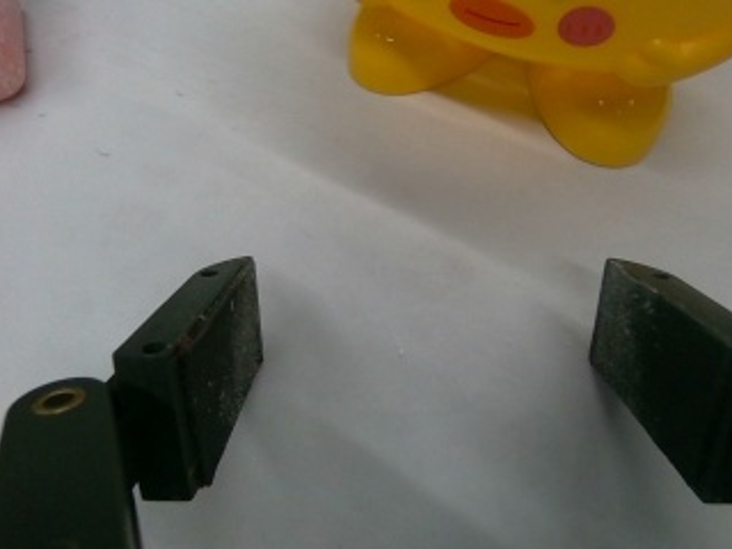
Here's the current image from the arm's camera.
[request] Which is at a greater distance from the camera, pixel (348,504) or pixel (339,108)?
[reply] Between pixel (348,504) and pixel (339,108), the greater distance from the camera belongs to pixel (339,108).
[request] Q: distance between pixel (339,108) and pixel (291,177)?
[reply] Pixel (339,108) and pixel (291,177) sit about 27 mm from each other.
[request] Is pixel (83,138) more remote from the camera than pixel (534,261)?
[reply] yep
